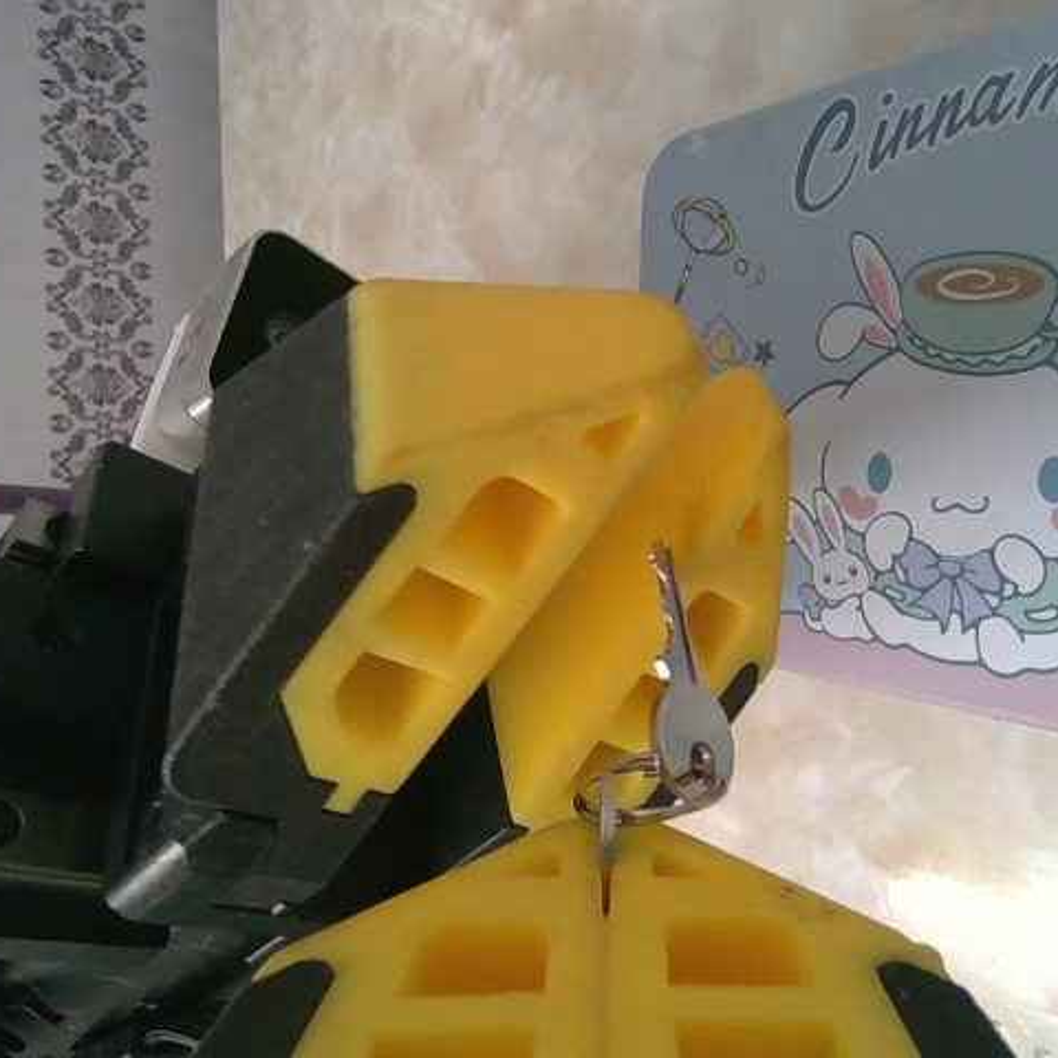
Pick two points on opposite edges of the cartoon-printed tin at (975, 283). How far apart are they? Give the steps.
True size ≈ 12.6 cm
Edge pixels: (975, 42), (975, 708)
Size in the image = 708 - 42 = 666 px
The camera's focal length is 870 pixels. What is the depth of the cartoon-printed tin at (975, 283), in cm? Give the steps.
Depth = focal length * true size / size in the image = 870 * 12.6 / 666 = 16.5 cm
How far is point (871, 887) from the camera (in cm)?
26.8
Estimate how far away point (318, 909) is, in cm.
10.8
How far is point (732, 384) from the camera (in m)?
0.11
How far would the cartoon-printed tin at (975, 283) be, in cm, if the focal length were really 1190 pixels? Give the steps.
Depth = focal length * true size / size in the image = 1190 * 12.6 / 666 = 22.5 cm
